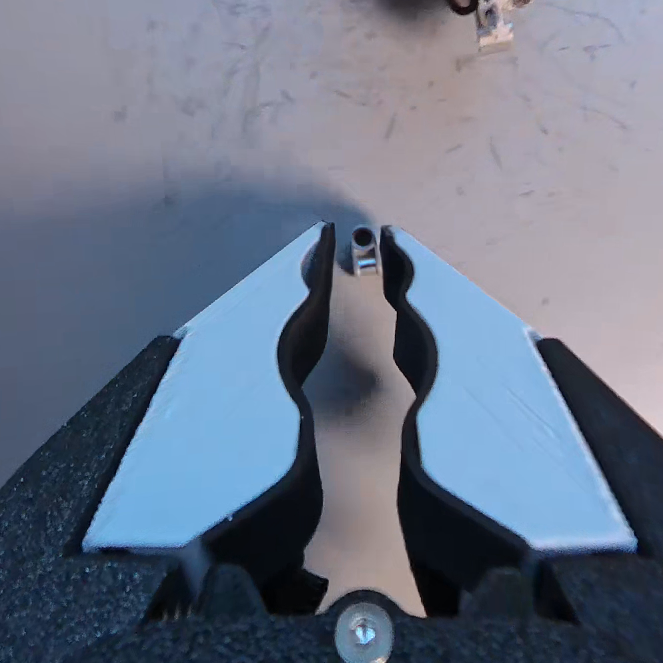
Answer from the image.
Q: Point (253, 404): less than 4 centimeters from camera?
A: No
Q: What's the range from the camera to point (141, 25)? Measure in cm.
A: 16.3 centimeters
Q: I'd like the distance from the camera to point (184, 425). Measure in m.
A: 0.082 meters
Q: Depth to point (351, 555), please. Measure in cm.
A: 16.6 centimeters
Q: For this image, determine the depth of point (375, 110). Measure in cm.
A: 15.7 centimeters
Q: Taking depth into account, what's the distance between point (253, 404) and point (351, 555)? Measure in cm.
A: 10.0 centimeters
